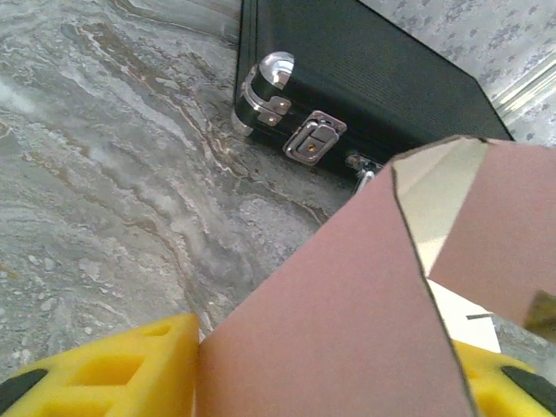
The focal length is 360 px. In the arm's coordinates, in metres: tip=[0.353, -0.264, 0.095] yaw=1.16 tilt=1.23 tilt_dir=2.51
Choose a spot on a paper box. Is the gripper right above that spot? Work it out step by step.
Paper box: at (339, 337)
Where the gripper would land: (168, 394)
Offset right in the picture ≈ -0.010 m, ignoring height (the point only appears right of the landing spot because of the viewpoint)
Offset up in the picture ≈ -0.014 m, ignoring height (the point only appears above the landing spot because of the viewpoint)
Picture right, in the arm's axes = (cos(yaw), sin(yaw)) = (cos(1.16), sin(1.16)) = (0.399, 0.917)
Picture up, in the arm's axes = (-sin(yaw), cos(yaw)) = (-0.917, 0.399)
Move = offset right * picture right + offset up * picture up = -0.010 * (0.399, 0.917) + (-0.014) * (-0.917, 0.399) = (0.009, -0.015) m
Target = tip + move = (0.353, -0.264) + (0.009, -0.015) = (0.362, -0.279) m
Length of the move = sqrt(0.009^2 + (-0.015)^2) = 0.017 m
Lined up (within 0.02 m)? 0.017 < 0.02, so yes
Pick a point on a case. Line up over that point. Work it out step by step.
Case: at (339, 89)
Where the gripper would land: (168, 394)
Offset right in the picture ≈ 0.054 m
Offset up in the picture ≈ 0.165 m
Picture right, in the arm's axes = (cos(yaw), sin(yaw)) = (cos(1.16), sin(1.16)) = (0.399, 0.917)
Picture up, in the arm's axes = (-sin(yaw), cos(yaw)) = (-0.917, 0.399)
Move = offset right * picture right + offset up * picture up = 0.054 * (0.399, 0.917) + 0.165 * (-0.917, 0.399) = (-0.130, 0.115) m
Target = tip + move = (0.353, -0.264) + (-0.130, 0.115) = (0.223, -0.149) m
Length of the move = sqrt((-0.130)^2 + 0.115^2) = 0.174 m
Lined up before the move (within 0.02 m)? 0.174 >= 0.02, so no
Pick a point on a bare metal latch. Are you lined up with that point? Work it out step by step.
Bare metal latch: at (321, 131)
Where the gripper would land: (168, 394)
Offset right in the picture ≈ 0.055 m
Offset up in the picture ≈ 0.149 m
Picture right, in the arm's axes = (cos(yaw), sin(yaw)) = (cos(1.16), sin(1.16)) = (0.399, 0.917)
Picture up, in the arm's axes = (-sin(yaw), cos(yaw)) = (-0.917, 0.399)
Move = offset right * picture right + offset up * picture up = 0.055 * (0.399, 0.917) + 0.149 * (-0.917, 0.399) = (-0.115, 0.110) m
Target = tip + move = (0.353, -0.264) + (-0.115, 0.110) = (0.238, -0.154) m
Length of the move = sqrt((-0.115)^2 + 0.110^2) = 0.159 m
Lined up (within 0.02 m)? 0.159 >= 0.02, so no
